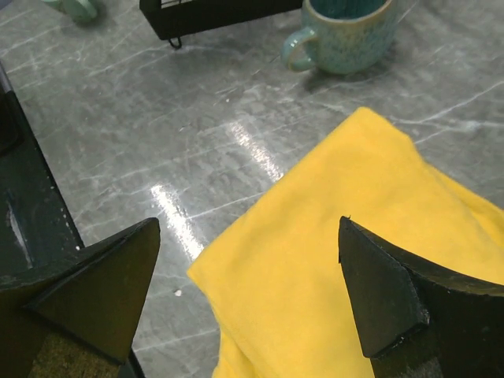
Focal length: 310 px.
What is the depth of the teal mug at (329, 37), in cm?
34.3
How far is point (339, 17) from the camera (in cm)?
39.1
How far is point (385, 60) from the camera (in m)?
0.38
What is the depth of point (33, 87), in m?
0.50
